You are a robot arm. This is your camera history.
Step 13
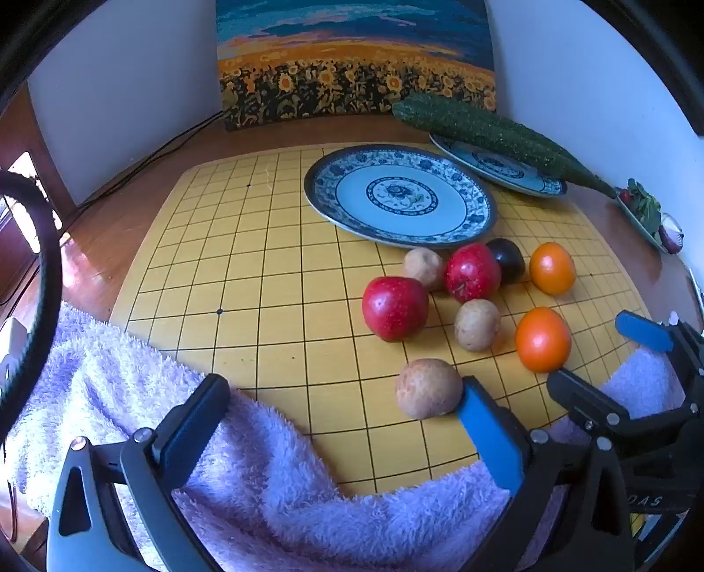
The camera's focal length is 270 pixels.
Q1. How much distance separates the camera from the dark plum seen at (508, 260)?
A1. From the lens, the dark plum seen at (508, 260) is about 0.130 m away.

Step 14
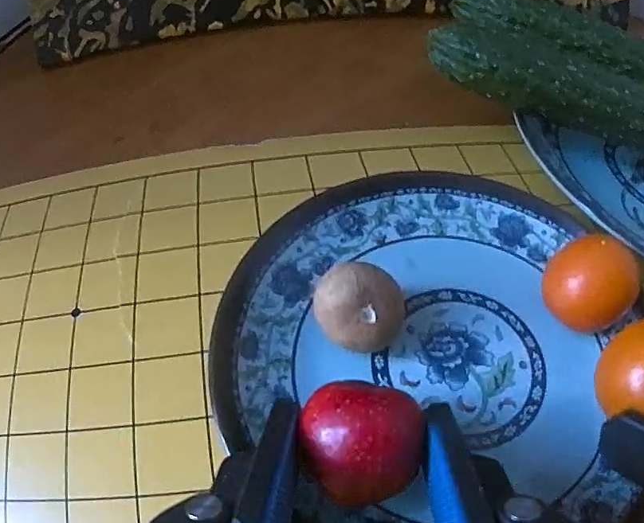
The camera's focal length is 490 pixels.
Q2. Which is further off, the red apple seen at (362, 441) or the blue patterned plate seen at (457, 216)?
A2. Of the red apple seen at (362, 441) and the blue patterned plate seen at (457, 216), the one with the larger depth is the blue patterned plate.

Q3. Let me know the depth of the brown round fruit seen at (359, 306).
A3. Seen from the camera, the brown round fruit seen at (359, 306) lies at a depth of 0.130 m.

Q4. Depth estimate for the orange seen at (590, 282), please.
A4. From where the picture was taken, the orange seen at (590, 282) is about 0.132 m away.

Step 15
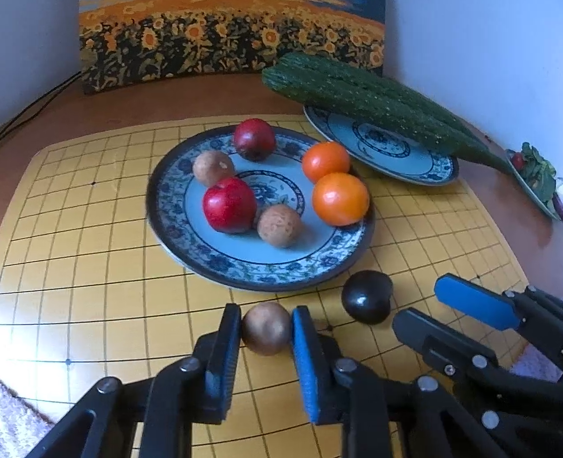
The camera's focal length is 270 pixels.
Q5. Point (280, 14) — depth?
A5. Along the camera's viewing axis, point (280, 14) is 0.309 m out.

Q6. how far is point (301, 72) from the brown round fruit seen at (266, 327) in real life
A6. As the crow flies, the brown round fruit seen at (266, 327) to point (301, 72) is 0.222 m.

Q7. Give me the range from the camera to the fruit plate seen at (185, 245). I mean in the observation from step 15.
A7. Measured from the camera, the fruit plate seen at (185, 245) is 0.140 m away.

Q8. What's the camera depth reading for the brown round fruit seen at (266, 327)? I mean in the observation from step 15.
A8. The image puts the brown round fruit seen at (266, 327) at a depth of 0.105 m.

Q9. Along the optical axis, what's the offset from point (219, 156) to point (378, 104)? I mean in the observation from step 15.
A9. How much farther point (378, 104) is than point (219, 156) from the camera: 0.060 m.

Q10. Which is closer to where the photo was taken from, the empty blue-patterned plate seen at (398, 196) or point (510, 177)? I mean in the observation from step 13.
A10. In the depth comparison of the empty blue-patterned plate seen at (398, 196) and point (510, 177), the closer one is the empty blue-patterned plate seen at (398, 196).

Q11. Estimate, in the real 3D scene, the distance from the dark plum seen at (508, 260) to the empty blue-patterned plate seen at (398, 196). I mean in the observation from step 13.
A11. The distance of the dark plum seen at (508, 260) from the empty blue-patterned plate seen at (398, 196) is about 0.098 m.

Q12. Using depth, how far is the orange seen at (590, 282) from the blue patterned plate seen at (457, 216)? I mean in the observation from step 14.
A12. The distance separating the orange seen at (590, 282) and the blue patterned plate seen at (457, 216) is roughly 0.060 m.

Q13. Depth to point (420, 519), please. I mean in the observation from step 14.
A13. The camera sees point (420, 519) at a depth of 0.113 m.

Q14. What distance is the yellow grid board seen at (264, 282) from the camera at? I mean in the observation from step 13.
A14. Relative to the camera, the yellow grid board seen at (264, 282) sits at a depth of 0.150 m.

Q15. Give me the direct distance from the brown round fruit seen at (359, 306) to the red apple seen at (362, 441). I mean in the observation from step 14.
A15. The vector from the brown round fruit seen at (359, 306) to the red apple seen at (362, 441) has a length of 0.041 m.

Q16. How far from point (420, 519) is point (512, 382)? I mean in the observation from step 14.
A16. The actual distance between point (512, 382) and point (420, 519) is close to 0.052 m.

